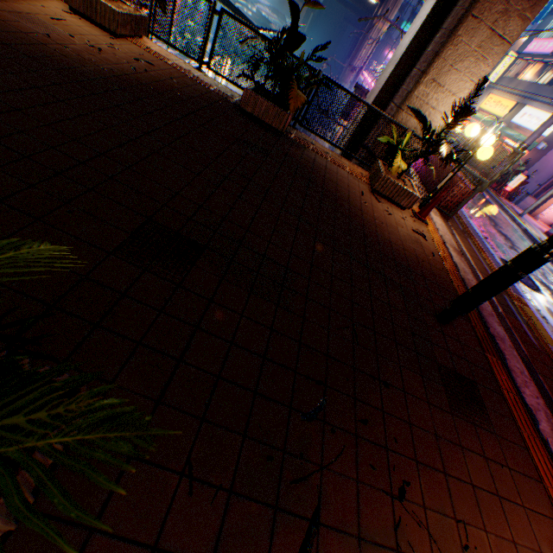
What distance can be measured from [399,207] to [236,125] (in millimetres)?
4008

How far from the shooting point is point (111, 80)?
4.16m

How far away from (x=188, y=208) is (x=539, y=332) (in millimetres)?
7254

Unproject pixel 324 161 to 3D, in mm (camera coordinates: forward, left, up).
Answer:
(6266, -1087, 2614)

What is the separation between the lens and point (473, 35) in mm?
5906

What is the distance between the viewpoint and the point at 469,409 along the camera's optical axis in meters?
2.91

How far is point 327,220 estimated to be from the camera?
171 inches

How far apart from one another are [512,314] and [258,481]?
6513mm

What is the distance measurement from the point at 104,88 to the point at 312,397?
4841mm

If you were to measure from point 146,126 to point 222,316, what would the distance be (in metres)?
3.07

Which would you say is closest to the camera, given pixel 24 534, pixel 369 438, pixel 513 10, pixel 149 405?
pixel 24 534

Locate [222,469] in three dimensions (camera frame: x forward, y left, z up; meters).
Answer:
(1.60, 0.31, -1.11)

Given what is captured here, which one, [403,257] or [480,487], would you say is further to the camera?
[403,257]

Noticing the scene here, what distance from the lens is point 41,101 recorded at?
10.1 feet

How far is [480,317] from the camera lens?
4.46 metres

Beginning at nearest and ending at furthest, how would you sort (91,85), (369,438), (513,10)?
(369,438) < (91,85) < (513,10)

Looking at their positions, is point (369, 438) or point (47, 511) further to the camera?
point (369, 438)

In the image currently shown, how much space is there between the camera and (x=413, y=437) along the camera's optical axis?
2350mm

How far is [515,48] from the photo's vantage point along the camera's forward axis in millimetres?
31594

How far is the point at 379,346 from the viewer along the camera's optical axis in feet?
9.59

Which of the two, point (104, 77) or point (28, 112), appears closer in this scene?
point (28, 112)

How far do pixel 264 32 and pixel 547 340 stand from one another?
791 inches

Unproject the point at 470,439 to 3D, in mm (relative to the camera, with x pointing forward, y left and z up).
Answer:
(2633, -1847, -1551)
